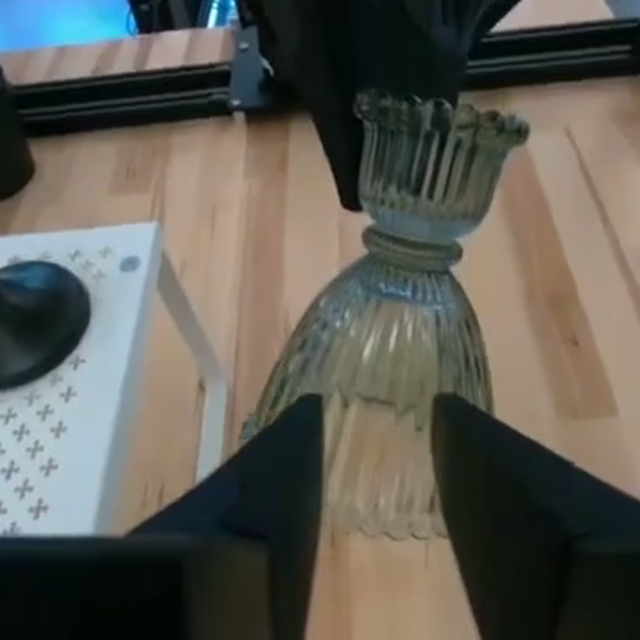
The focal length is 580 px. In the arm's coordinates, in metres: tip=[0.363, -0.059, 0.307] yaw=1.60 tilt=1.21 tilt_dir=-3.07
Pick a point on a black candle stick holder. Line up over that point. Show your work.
Black candle stick holder: at (15, 320)
Going straight down, the gripper lands at: (389, 515)
Error right in the image ≈ -0.154 m
Error up in the image ≈ 0.119 m
Image right, in the arm's axes = (cos(yaw), sin(yaw)) = (cos(1.60), sin(1.60)) = (-0.029, 1.000)
Image up, in the arm's axes = (-sin(yaw), cos(yaw)) = (-1.000, -0.029)
Move = error right × image right + error up × image up = -0.154 × (-0.029, 1.000) + 0.119 × (-1.000, -0.029) = (-0.115, -0.157) m
Target = tip + move = (0.363, -0.059) + (-0.115, -0.157) = (0.248, -0.216) m
Distance to move = √((-0.115)² + (-0.157)²) = 0.195 m
Already lined up (within 0.02 m)? 0.195 ≥ 0.02, so no
